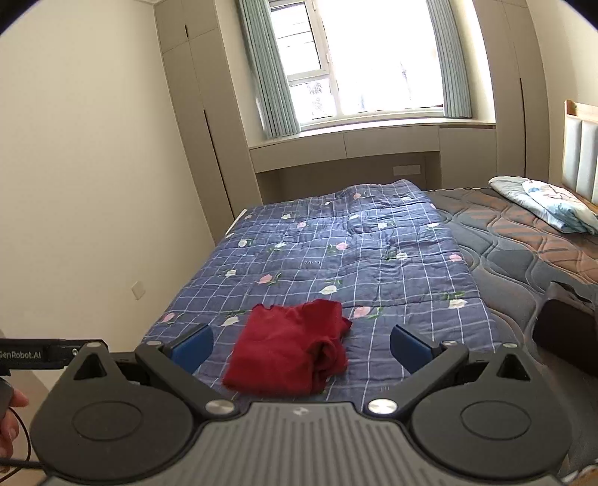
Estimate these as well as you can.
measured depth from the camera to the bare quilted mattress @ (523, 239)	80.3 cm
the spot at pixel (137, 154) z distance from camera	148.9 cm
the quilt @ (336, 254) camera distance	95.4 cm
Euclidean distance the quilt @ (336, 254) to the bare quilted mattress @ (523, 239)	74.0 cm
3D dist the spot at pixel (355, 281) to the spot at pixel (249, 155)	152.1 cm
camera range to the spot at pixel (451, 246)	80.4 cm
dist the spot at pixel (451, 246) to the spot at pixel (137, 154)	182.2 cm
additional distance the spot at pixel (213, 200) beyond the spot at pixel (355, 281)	140.4 cm
